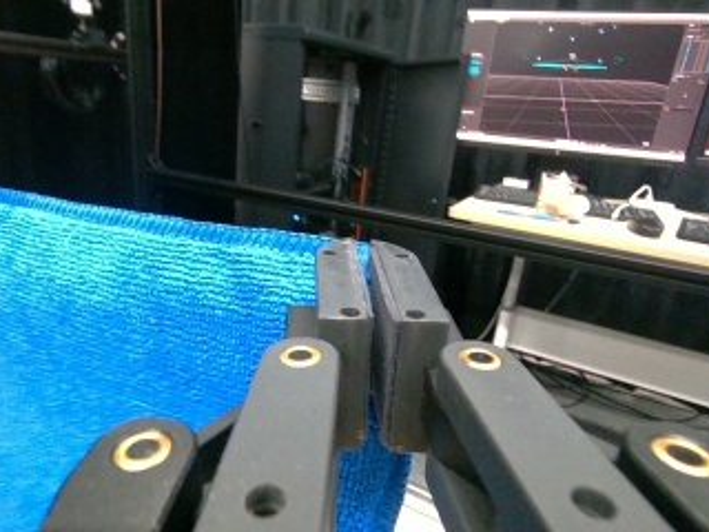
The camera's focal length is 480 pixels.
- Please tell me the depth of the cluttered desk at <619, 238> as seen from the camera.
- about 40.6 inches
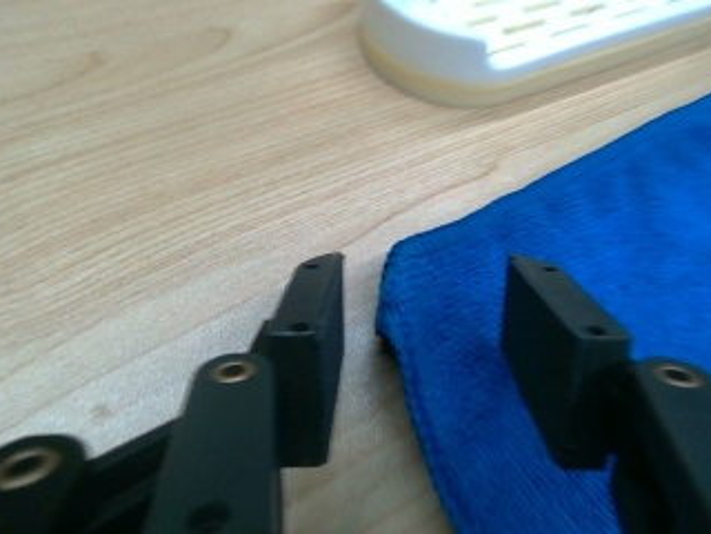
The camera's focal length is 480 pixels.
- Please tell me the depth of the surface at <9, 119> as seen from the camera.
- about 5.6 inches
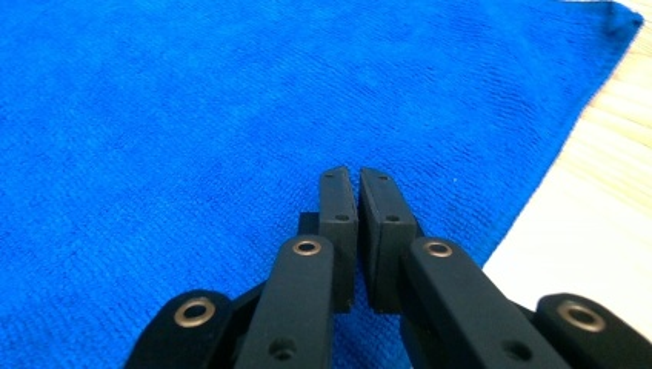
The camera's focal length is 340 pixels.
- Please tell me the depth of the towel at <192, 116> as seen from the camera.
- about 6.0 inches
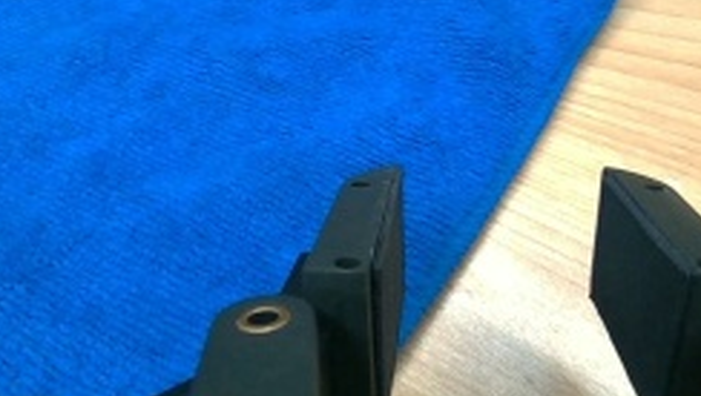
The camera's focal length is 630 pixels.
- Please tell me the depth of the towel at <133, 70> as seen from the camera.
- about 7.5 inches
